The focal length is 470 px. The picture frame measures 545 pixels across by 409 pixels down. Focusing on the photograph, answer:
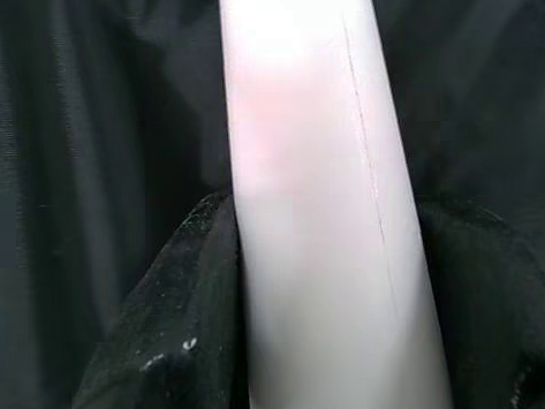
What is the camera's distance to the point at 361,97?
7.8 cm

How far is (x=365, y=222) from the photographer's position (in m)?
0.074

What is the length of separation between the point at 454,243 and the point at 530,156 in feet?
0.148

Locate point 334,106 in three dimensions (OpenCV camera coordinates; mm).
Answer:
(11, -17, 77)

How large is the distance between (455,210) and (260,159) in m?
0.034

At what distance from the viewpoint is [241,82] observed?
0.084 m

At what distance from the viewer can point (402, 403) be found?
0.228 feet

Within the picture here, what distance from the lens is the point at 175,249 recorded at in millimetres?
72

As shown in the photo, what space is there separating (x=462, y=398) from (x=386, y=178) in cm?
3.5

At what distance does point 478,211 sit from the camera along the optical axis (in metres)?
0.075

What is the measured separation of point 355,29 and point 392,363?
56mm

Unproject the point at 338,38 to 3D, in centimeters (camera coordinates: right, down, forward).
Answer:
(1.2, -2.9, 7.9)

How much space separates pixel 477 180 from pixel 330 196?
0.043m

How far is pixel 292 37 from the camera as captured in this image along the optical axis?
3.15 inches

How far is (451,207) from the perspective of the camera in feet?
0.251

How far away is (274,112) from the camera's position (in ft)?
0.261

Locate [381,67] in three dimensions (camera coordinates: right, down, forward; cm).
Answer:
(2.0, -2.5, 8.2)
